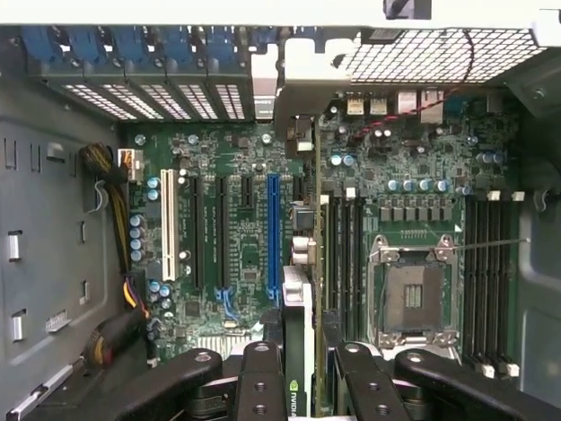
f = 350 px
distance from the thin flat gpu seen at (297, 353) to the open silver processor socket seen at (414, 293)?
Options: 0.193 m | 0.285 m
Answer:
0.193 m
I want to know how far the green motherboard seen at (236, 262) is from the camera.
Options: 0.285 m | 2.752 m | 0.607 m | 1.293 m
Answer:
0.285 m
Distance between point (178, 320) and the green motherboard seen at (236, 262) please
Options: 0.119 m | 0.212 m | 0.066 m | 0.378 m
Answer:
0.066 m
